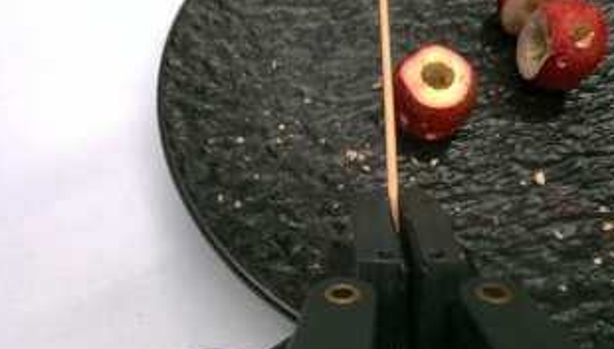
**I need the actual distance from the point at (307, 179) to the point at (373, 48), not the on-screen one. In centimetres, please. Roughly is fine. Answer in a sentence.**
The vector from the point at (307, 179) to the point at (373, 48) has a length of 6 centimetres.

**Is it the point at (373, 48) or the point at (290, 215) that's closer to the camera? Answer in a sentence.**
Of the point at (373, 48) and the point at (290, 215), the shallower in depth is the point at (290, 215).

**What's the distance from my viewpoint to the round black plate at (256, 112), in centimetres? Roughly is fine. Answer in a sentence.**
The camera sees the round black plate at (256, 112) at a depth of 15 centimetres.

